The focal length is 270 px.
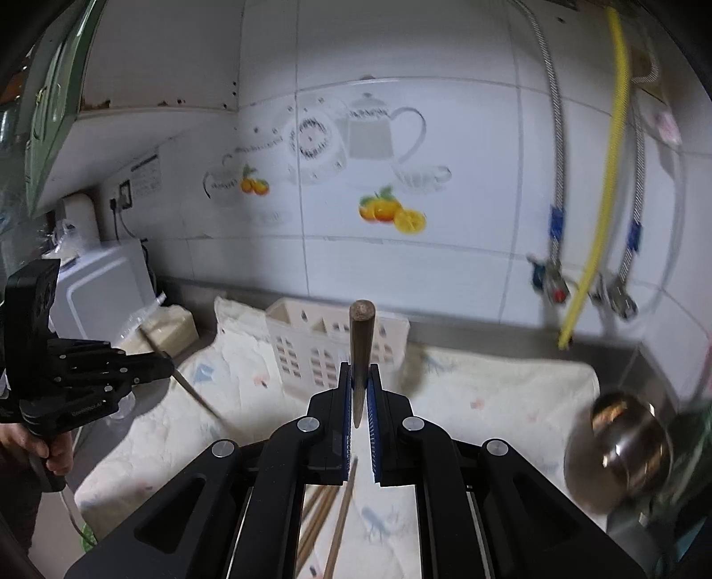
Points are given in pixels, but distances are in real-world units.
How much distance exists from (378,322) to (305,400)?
0.568 feet

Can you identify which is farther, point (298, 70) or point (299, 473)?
point (298, 70)

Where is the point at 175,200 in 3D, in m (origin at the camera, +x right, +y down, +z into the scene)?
(-0.418, -0.238, 0.505)

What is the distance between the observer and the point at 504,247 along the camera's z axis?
13.49 inches

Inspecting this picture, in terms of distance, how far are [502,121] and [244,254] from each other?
1.634 feet

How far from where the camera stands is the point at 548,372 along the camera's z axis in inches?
13.96

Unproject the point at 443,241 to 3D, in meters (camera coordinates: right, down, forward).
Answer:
(0.126, -0.088, 0.372)

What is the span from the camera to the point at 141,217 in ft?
1.891

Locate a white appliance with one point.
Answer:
[102, 284]

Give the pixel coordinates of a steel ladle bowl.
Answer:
[623,445]

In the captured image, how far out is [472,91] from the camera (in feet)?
0.848

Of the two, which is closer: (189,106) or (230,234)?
(189,106)

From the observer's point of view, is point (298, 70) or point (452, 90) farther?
point (298, 70)

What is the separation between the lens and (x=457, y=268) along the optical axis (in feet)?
1.256

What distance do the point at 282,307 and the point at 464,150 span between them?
1.130ft

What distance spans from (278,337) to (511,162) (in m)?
0.400

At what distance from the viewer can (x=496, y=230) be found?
13.27 inches

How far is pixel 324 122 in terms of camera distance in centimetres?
34.4

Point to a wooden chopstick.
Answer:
[361,339]

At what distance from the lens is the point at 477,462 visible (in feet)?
0.205
